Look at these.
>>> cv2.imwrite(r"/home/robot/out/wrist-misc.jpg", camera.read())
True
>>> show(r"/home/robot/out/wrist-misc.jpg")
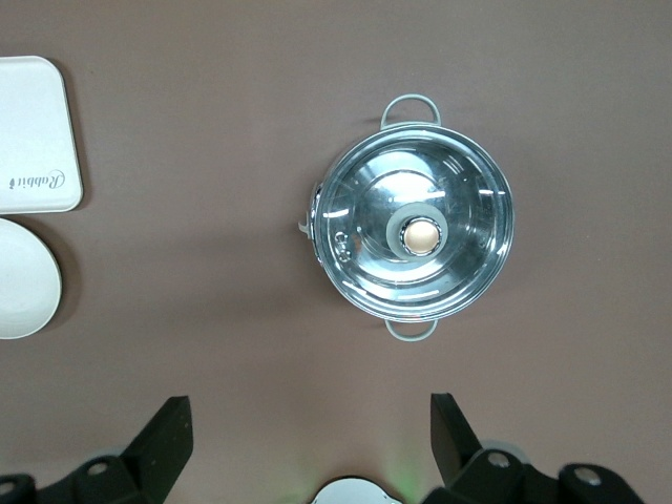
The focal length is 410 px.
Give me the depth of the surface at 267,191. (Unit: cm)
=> 61.2 centimetres.
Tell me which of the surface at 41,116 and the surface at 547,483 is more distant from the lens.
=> The surface at 41,116.
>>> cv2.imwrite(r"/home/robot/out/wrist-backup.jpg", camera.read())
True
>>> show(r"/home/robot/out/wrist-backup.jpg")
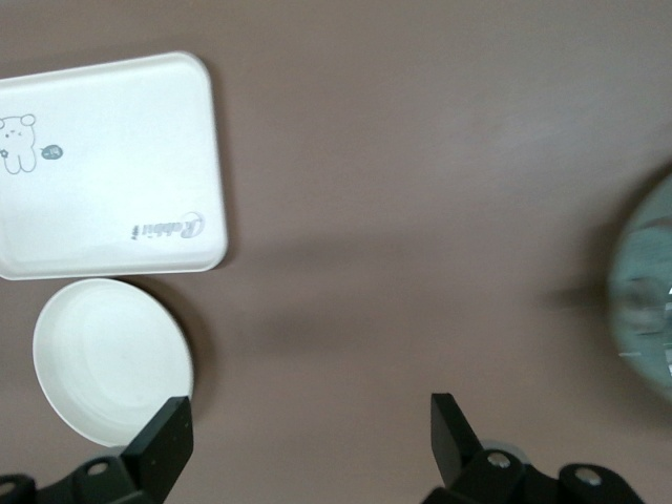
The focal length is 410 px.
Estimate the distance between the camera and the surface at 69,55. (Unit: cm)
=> 42.1 centimetres.
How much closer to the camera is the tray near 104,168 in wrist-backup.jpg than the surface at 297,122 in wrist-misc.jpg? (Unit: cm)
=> 15.6 centimetres.
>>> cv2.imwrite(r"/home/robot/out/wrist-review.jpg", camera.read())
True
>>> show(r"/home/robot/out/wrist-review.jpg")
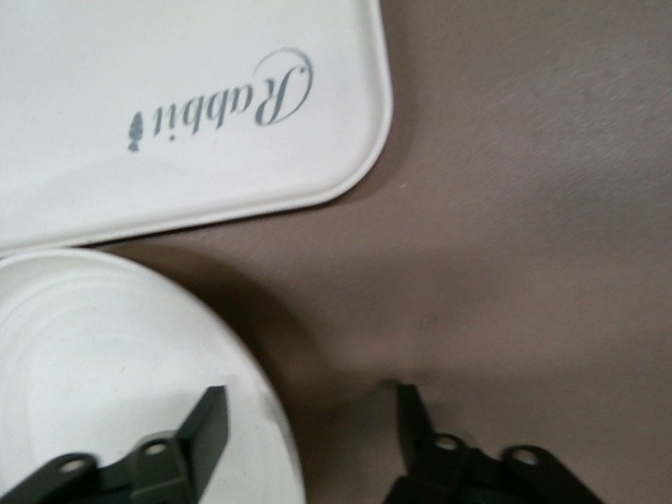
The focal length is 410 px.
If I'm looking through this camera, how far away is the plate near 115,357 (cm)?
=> 17.2 centimetres.
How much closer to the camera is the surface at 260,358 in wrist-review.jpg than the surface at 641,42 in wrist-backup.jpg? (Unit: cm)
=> 15.9 centimetres.
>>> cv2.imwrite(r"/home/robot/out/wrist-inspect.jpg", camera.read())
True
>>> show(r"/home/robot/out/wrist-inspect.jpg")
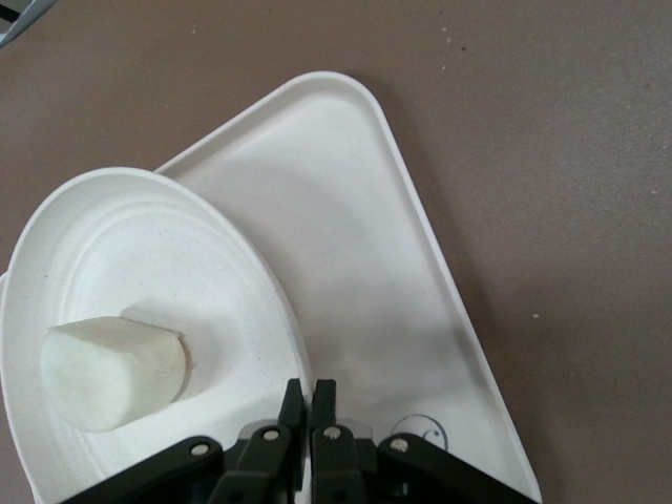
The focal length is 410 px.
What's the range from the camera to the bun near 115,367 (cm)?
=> 15.9 centimetres.
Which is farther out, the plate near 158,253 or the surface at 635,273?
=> The plate near 158,253.
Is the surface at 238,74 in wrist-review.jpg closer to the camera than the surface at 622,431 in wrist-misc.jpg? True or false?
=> True.
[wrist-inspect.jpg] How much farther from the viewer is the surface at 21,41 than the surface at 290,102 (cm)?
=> 8.4 centimetres.
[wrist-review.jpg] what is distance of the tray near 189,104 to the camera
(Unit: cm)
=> 16.4 centimetres.
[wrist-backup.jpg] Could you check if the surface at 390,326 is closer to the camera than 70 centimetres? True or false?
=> True.
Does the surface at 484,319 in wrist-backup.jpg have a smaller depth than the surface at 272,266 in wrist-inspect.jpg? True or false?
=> False.
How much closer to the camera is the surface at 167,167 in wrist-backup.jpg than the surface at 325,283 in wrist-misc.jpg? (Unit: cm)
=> 22.4 centimetres.
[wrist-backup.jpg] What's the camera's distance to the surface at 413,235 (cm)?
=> 38.8 centimetres.
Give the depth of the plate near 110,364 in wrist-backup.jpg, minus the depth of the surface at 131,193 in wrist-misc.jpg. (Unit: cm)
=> -14.3 centimetres.
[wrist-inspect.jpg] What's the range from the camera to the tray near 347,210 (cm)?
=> 17.8 centimetres.
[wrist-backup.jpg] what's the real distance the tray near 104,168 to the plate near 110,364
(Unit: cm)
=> 22.6 centimetres.
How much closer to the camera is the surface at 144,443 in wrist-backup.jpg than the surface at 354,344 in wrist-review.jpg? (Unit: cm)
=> 4.5 centimetres.
